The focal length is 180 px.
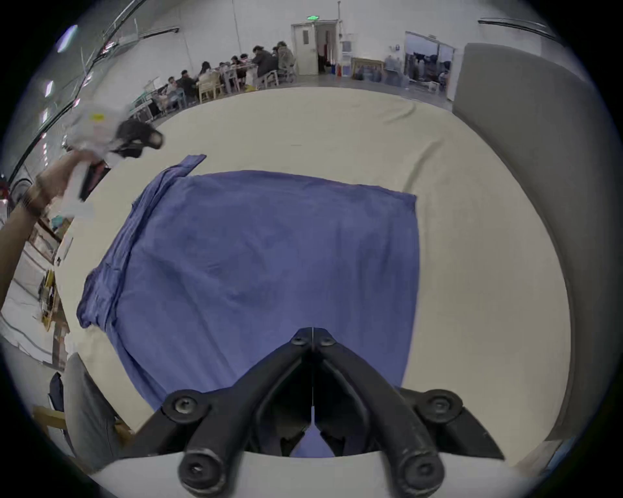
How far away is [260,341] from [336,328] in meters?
0.078

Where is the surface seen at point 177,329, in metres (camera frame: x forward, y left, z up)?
(0.171, 0.163, -0.098)

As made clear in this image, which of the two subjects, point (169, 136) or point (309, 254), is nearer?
point (309, 254)

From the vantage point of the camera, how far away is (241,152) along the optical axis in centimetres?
37.0

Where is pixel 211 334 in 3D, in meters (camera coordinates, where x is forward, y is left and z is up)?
(0.170, 0.111, -0.094)

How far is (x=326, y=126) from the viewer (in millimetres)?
420

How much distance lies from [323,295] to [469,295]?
0.611ft

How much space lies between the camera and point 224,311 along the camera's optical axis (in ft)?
0.606

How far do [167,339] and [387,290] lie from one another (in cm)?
26.7

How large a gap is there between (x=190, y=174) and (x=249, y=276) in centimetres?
32.4

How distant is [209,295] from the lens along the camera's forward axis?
0.194 m

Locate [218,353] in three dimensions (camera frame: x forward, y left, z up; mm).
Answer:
(159, 98, -110)

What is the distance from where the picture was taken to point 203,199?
27.9 cm

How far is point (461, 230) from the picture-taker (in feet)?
0.727

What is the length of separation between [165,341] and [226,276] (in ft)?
0.394

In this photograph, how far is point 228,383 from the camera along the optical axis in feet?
0.459

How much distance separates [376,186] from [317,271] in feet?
0.573

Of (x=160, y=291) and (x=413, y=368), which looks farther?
(x=160, y=291)

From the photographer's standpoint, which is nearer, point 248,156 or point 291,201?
point 291,201

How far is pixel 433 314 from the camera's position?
6.52 inches

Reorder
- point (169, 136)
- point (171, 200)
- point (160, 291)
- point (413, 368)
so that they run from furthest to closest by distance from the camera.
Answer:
point (169, 136) > point (171, 200) > point (160, 291) > point (413, 368)

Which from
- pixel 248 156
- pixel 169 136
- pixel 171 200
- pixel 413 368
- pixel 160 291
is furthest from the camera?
pixel 169 136

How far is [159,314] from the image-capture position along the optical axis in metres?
0.179
